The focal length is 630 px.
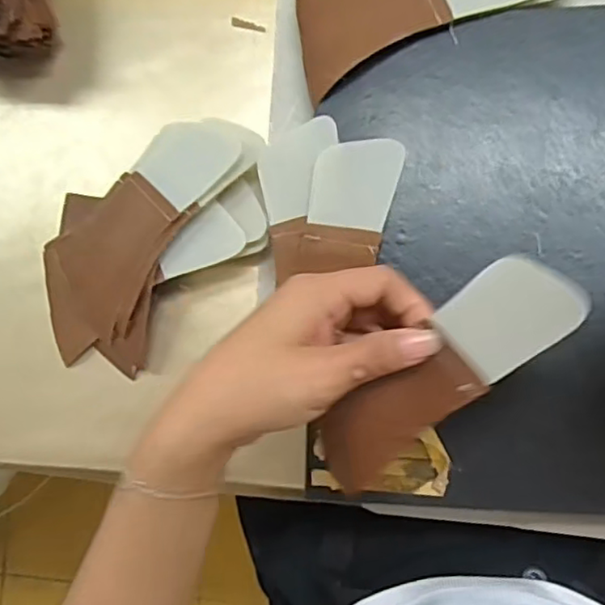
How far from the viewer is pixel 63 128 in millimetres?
464

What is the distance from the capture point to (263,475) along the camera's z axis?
38.8 cm

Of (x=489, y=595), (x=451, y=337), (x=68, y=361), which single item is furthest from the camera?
(x=68, y=361)

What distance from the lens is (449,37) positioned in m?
0.397

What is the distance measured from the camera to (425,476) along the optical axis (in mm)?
371

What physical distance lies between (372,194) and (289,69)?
11.3 centimetres

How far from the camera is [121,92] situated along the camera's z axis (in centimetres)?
46.1

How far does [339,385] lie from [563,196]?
20.1 centimetres

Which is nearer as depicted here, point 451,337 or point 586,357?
point 451,337

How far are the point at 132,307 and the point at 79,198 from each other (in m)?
0.094

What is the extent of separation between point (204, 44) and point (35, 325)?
231 mm

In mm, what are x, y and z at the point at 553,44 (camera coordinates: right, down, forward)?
(152, -155, 386)

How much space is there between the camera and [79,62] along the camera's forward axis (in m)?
0.467

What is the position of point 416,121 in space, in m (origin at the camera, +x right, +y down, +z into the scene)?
(0.072, -0.112, 0.399)

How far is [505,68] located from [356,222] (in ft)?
0.427

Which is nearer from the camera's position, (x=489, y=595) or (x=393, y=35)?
(x=489, y=595)

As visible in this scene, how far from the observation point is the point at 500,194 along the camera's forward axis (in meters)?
0.384

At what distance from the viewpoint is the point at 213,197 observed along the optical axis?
16.28 inches

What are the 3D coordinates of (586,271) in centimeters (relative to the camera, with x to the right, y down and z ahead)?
(17.1, -1.8, 37.2)

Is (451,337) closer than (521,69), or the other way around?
(451,337)

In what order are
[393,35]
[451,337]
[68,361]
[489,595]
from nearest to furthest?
1. [451,337]
2. [489,595]
3. [393,35]
4. [68,361]

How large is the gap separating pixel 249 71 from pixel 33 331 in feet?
0.775

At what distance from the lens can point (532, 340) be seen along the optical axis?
0.295 m
